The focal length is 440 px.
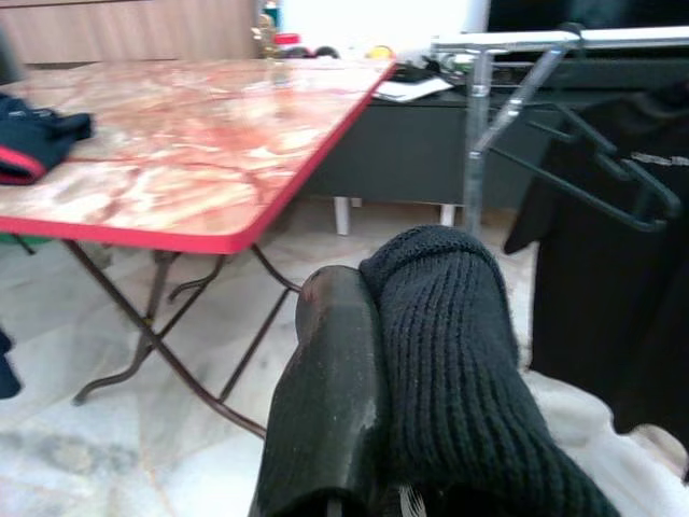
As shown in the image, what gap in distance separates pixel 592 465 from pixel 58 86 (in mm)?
1379

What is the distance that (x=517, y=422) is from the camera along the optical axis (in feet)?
0.219

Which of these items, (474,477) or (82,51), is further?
(82,51)

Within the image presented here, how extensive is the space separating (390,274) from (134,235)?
34.6 centimetres

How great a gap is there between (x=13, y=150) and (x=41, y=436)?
844 mm

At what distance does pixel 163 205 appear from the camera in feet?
1.317

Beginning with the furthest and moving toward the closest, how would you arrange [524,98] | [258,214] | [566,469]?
1. [524,98]
2. [258,214]
3. [566,469]

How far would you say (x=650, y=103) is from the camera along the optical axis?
1.743 feet

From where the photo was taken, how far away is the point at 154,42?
3.785ft

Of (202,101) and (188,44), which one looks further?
(188,44)

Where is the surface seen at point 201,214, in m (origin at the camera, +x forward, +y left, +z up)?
(0.383, 0.128, 0.045)

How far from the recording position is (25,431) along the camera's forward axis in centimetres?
102.1

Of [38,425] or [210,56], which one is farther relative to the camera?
[210,56]

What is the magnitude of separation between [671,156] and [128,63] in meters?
1.194

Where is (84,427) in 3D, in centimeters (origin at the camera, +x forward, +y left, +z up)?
(102.4, 61.9, -37.9)

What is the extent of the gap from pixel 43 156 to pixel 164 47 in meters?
0.839

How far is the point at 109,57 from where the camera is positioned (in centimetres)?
120.5

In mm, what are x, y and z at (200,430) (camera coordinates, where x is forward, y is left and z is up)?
(1008, 338, -381)

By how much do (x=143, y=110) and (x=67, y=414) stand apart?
31.14 inches

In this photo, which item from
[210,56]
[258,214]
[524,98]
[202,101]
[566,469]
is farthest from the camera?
[210,56]

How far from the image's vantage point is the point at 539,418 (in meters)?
0.070

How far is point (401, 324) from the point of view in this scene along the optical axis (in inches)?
2.67

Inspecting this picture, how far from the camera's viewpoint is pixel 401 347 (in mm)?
65
